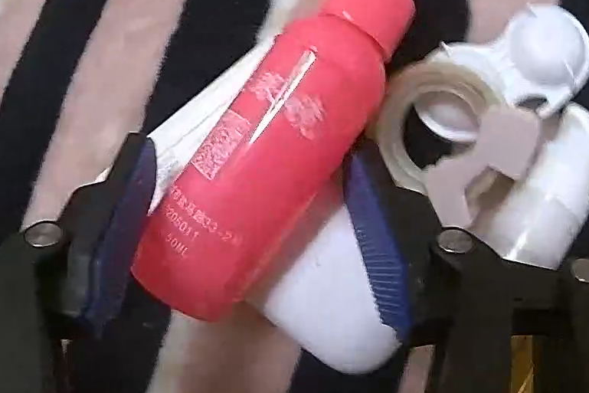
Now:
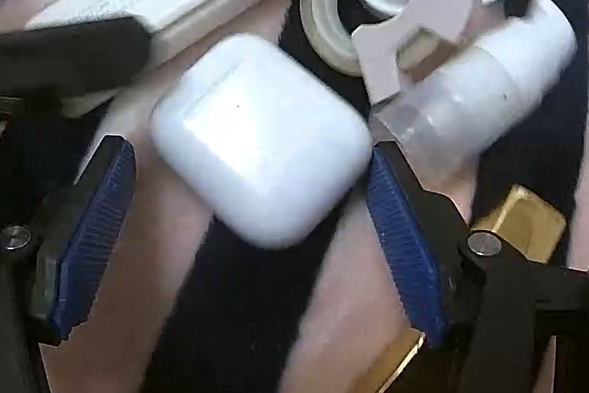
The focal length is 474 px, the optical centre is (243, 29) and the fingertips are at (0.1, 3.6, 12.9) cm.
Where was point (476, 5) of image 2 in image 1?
[539, 139]
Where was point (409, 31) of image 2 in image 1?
[476, 171]
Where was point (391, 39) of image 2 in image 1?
[460, 180]
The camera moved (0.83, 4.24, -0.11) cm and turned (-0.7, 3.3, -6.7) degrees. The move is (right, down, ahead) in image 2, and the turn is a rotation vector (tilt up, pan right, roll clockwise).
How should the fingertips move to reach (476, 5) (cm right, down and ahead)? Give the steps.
Same point in image 1: (539, 139)
Lens distortion: too large to triangulate
Depth by eye ≈ 11.1 cm
Right of the camera ≈ 6.0 cm
Down from the camera ≈ -0.6 cm
From the fingertips = (right, down, depth) - fingertips = (6.0, -0.6, 11.1) - (0.1, 3.6, 12.9) = (5.9, -4.2, -1.8) cm
Between the fingers? no
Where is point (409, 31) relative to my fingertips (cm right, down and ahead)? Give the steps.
Same point in image 1: (476, 171)
Lens distortion: too large to triangulate
Depth by eye ≈ 11.4 cm
Right of the camera ≈ 4.2 cm
Down from the camera ≈ 0.0 cm
From the fingertips = (right, down, depth) - fingertips = (4.2, 0.0, 11.4) - (0.1, 3.6, 12.9) = (4.1, -3.6, -1.5) cm
Between the fingers? no
